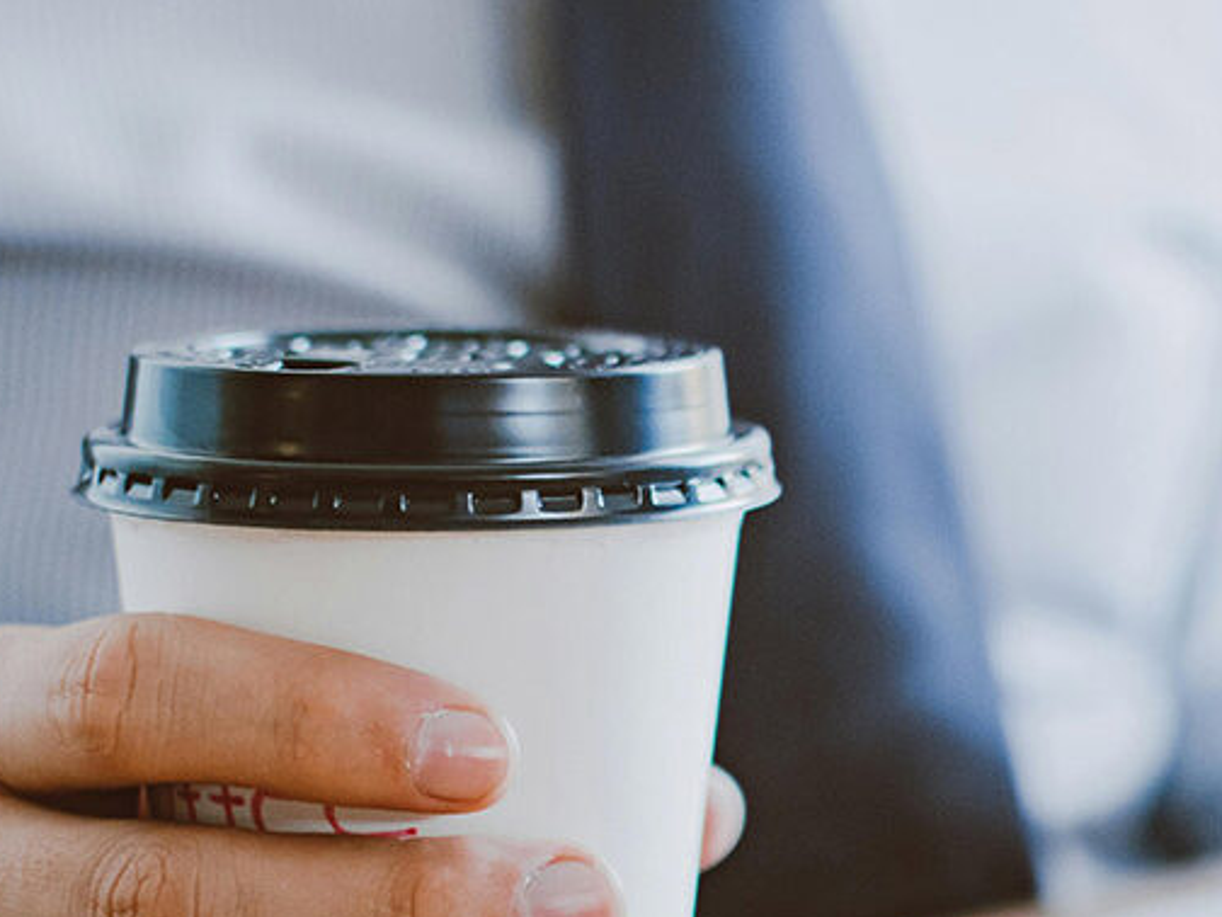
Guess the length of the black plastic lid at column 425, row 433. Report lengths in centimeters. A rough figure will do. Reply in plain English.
In the real world, the longest dimension of the black plastic lid at column 425, row 433 is about 9 centimeters.
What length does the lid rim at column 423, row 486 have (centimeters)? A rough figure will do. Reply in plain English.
At full length, the lid rim at column 423, row 486 measures close to 9 centimeters.
